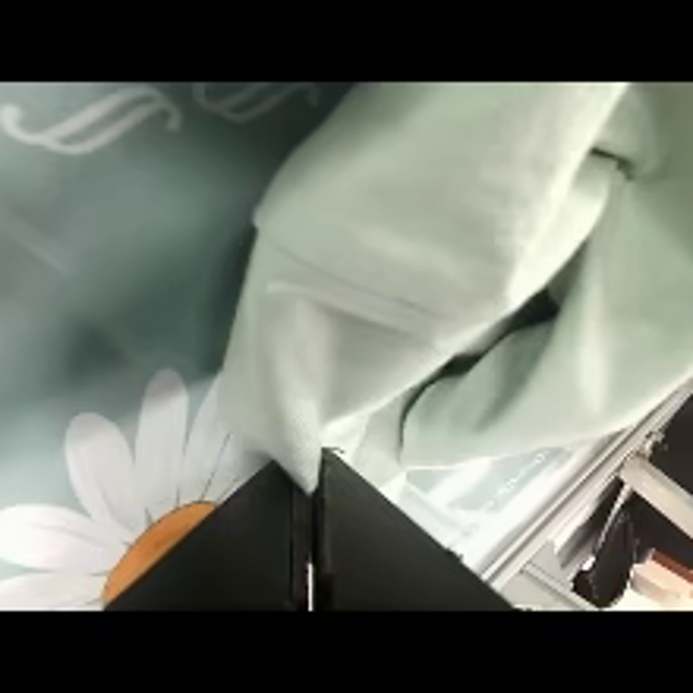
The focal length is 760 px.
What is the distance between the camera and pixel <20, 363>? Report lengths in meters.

0.133m

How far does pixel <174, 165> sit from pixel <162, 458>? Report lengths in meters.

0.069m

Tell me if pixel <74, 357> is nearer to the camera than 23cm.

yes

